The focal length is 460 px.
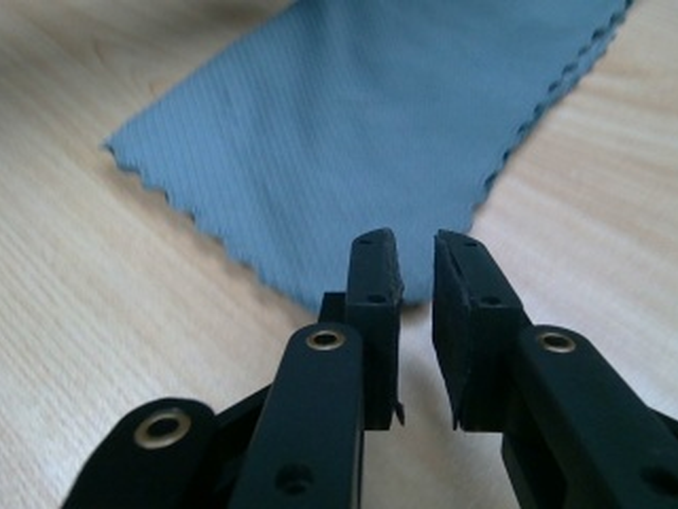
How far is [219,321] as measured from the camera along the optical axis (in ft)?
0.439

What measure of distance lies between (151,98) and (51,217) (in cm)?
6.2

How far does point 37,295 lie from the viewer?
145 mm

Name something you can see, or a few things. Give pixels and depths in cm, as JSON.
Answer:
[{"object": "cloth", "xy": [352, 136], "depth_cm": 16.8}]

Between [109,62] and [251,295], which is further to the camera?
[109,62]

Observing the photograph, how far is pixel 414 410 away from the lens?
11.4 centimetres

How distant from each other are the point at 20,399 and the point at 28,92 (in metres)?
0.137

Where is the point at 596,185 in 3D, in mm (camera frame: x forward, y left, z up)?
(146, -86, 23)

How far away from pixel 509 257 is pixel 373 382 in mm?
80

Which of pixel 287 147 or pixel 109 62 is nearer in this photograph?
pixel 287 147

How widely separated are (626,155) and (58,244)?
0.192 m

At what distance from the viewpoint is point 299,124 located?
0.175m

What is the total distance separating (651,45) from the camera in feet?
0.603

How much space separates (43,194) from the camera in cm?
16.8

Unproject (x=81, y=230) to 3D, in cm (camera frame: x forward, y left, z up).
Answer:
(15.7, 8.4, 0.8)

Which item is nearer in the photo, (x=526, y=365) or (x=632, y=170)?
(x=526, y=365)

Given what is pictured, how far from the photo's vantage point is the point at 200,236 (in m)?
0.151

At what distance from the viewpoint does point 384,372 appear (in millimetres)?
72
